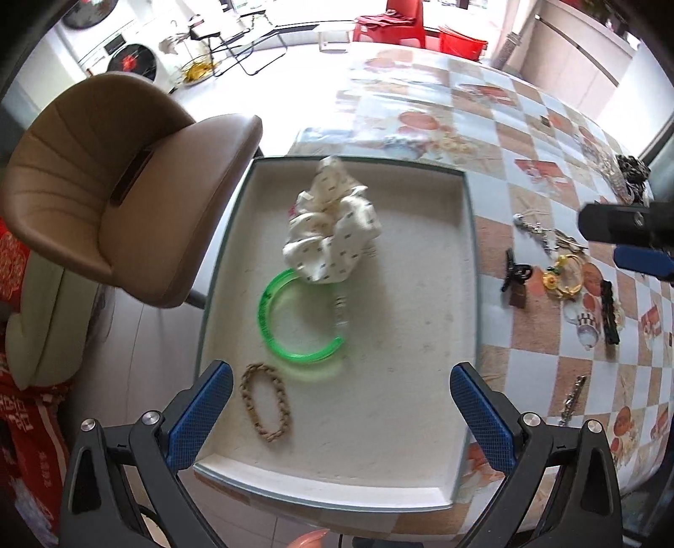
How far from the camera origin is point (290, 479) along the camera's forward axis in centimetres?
17.1

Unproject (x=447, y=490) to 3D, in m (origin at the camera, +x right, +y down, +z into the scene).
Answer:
(0.084, 0.159, 0.146)

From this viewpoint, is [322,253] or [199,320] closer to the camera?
[322,253]

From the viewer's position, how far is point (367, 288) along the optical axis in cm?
21.6

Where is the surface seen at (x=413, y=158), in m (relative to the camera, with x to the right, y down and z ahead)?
(0.082, -0.145, 0.259)

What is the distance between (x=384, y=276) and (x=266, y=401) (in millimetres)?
145

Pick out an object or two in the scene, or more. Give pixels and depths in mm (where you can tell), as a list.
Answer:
- shallow white tray (421,426): 182 mm
- braided tan bracelet (266,403)
- cream polka-dot scrunchie (333,236): 183 mm
- black bar clip (609,312)
- yellow ornament (565,276)
- tan padded chair (118,186)

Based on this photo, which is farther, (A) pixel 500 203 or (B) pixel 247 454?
(A) pixel 500 203

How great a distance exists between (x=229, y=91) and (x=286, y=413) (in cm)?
189.0

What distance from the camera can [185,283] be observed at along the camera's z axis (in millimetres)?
410

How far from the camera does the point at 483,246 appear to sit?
224 millimetres

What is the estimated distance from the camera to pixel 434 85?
11.81 inches

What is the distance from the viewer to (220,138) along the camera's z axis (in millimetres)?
471

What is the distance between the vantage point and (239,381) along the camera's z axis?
0.662 ft

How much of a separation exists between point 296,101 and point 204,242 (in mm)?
1153

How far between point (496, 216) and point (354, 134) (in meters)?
0.19

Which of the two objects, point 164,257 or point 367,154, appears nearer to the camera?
point 367,154

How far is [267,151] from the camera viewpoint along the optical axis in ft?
3.38
